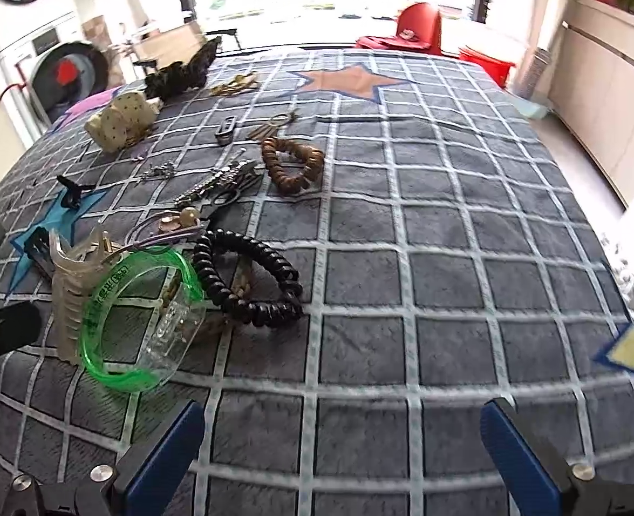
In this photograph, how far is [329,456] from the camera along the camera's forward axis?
112mm

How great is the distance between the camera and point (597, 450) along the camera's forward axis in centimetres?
9.2

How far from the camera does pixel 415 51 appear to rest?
1.31 meters

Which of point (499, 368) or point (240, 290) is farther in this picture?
point (240, 290)

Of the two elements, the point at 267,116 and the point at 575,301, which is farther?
the point at 267,116

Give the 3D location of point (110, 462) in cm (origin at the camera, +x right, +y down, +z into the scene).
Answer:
(-9.9, 8.9, 11.0)

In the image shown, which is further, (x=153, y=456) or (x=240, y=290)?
(x=240, y=290)

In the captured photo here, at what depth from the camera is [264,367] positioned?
0.14 meters

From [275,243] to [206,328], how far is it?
61 mm

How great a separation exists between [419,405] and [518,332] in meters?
0.07

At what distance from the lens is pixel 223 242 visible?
0.557 ft

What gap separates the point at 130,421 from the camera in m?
0.12

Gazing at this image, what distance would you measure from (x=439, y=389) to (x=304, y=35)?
7.283 feet

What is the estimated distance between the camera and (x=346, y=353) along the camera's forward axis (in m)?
0.14

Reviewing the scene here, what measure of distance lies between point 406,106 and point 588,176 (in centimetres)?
148.4

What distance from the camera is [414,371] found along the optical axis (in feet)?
0.43

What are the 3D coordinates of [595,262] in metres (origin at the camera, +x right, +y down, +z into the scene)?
(0.185, -0.005, 0.166)

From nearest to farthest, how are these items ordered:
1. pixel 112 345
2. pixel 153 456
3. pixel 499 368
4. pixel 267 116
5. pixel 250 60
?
pixel 153 456, pixel 499 368, pixel 112 345, pixel 267 116, pixel 250 60

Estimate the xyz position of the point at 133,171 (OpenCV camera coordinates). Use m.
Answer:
(-0.164, -0.083, 0.260)

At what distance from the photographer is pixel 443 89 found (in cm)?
33.5

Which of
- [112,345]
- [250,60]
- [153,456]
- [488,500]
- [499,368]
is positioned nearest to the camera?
[153,456]

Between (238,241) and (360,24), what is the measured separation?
82.62 inches

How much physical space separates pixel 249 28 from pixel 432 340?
2277 millimetres
